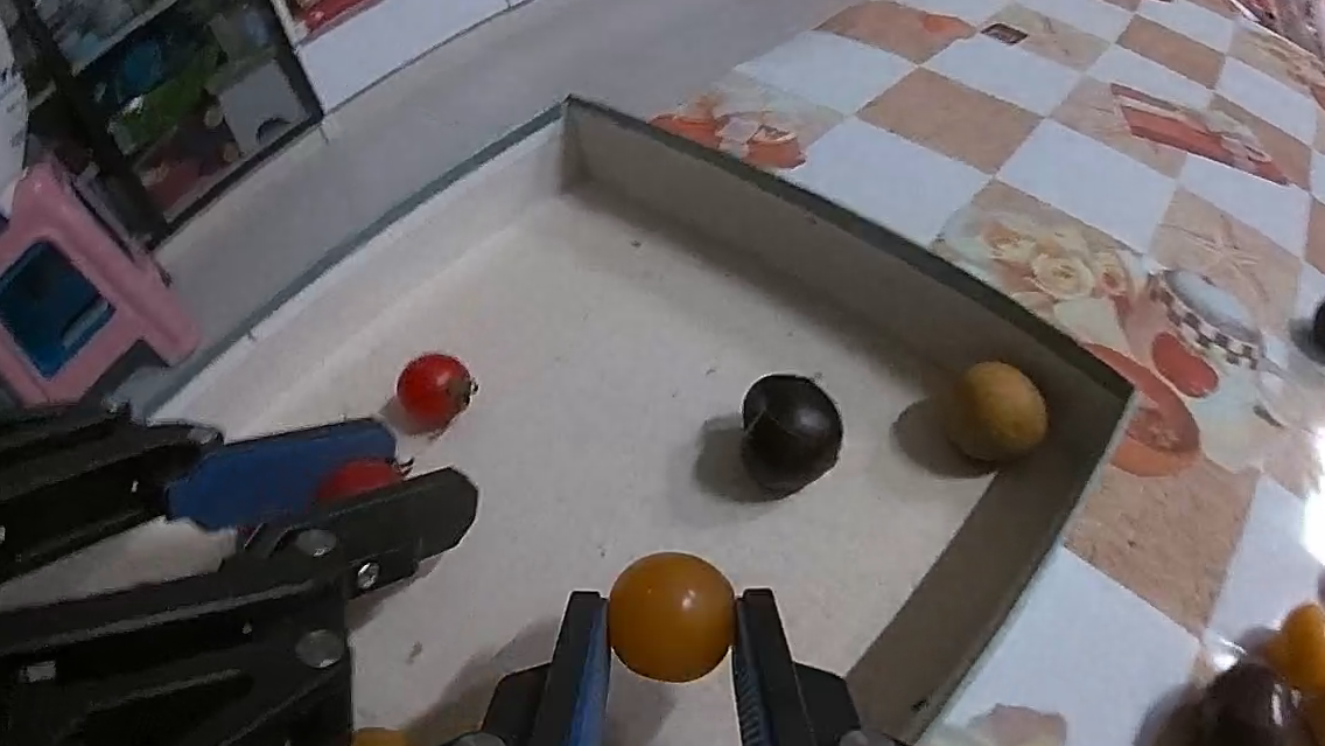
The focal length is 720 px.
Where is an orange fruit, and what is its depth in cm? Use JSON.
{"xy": [673, 605], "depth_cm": 11.4}
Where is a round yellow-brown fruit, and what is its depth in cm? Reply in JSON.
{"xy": [997, 410], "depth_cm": 15.8}
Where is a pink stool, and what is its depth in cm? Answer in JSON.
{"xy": [57, 299], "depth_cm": 103.9}
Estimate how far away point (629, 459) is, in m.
0.185
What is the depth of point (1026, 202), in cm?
23.1
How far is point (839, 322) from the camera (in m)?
0.203
